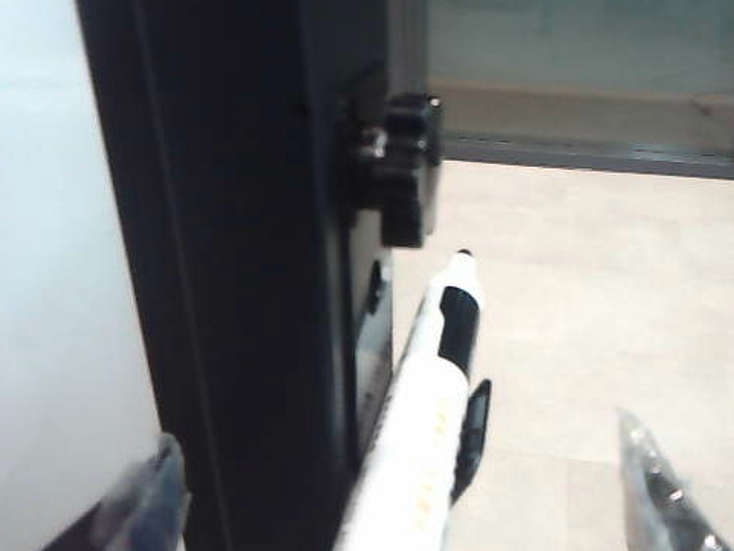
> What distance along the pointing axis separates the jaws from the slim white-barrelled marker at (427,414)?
0.7 inches
